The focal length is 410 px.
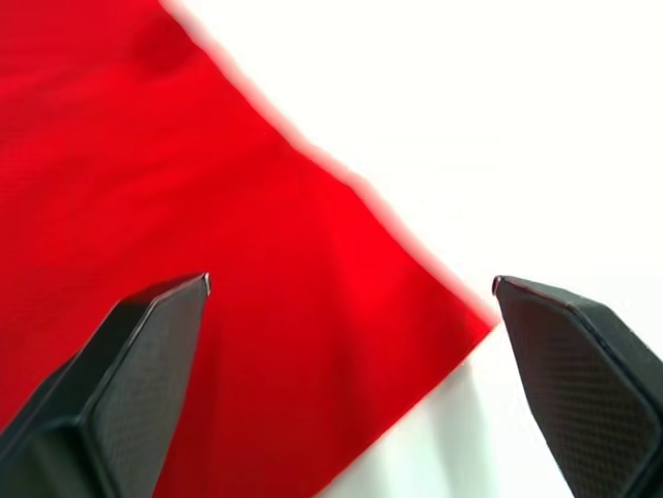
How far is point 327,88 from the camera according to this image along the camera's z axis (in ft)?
0.583

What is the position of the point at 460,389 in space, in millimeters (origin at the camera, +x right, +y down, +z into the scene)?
(36, 40, 112)

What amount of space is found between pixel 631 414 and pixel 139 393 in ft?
0.242

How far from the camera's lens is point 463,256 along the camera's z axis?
0.430 ft

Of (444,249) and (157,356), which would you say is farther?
(444,249)

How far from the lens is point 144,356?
66mm

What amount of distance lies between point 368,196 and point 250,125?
62 mm

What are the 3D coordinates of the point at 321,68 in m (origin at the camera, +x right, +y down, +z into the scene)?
(-0.005, -0.080, 0.183)

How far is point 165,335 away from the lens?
75 mm

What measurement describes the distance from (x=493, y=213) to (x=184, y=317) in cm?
10.6

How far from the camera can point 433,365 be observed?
11.5cm

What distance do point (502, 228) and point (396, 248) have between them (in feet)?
0.121

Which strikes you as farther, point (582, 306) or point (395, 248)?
point (395, 248)

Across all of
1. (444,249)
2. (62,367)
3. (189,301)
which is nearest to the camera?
(62,367)

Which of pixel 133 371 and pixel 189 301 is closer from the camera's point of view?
pixel 133 371

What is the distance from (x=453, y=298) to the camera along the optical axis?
124 mm

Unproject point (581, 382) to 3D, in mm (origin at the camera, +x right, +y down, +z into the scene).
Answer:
(42, 23, 67)

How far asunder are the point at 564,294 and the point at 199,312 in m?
0.076

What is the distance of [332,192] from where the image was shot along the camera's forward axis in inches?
5.86

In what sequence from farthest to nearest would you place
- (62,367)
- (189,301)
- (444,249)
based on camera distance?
(444,249) > (189,301) > (62,367)

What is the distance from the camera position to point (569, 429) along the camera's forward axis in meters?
0.071

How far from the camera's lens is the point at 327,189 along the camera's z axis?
150 mm
